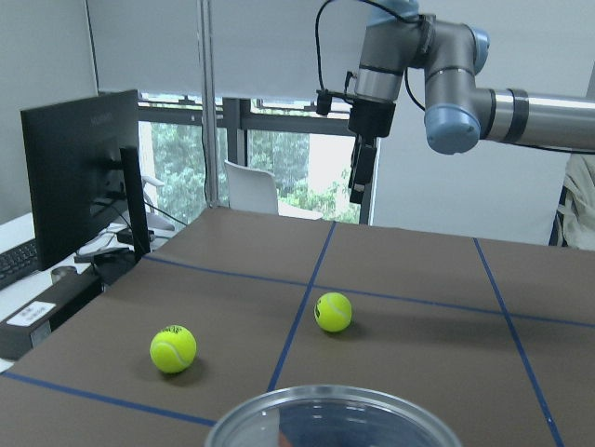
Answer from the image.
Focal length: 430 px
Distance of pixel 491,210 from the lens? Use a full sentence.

From the look of it, pixel 491,210 is 182.4 cm from the camera.

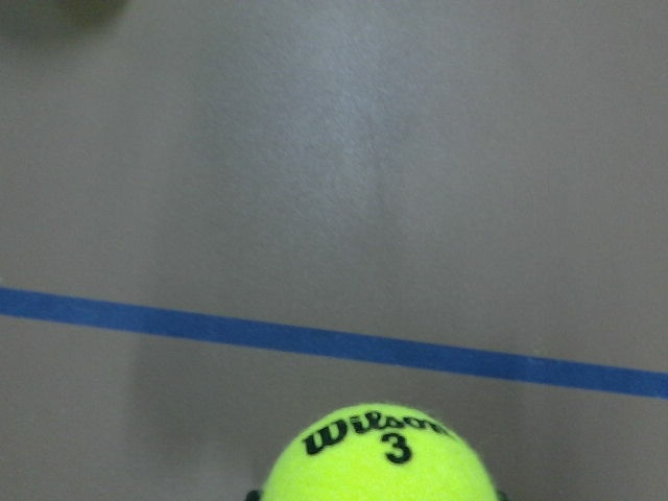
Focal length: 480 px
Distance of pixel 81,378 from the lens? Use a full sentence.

From the look of it, pixel 81,378 is 17.9 cm from the camera.

